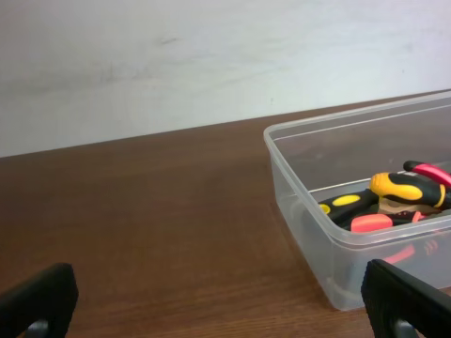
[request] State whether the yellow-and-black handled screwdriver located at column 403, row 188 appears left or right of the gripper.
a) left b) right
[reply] b
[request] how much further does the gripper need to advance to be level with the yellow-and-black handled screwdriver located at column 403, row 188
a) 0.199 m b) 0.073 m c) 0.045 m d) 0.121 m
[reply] a
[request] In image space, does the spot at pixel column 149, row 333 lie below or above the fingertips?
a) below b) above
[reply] a
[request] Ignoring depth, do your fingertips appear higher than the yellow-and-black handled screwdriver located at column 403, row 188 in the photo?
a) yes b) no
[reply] b
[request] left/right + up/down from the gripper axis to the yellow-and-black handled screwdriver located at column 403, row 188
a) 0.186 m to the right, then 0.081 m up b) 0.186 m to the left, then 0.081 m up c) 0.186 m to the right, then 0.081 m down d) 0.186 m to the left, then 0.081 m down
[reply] c
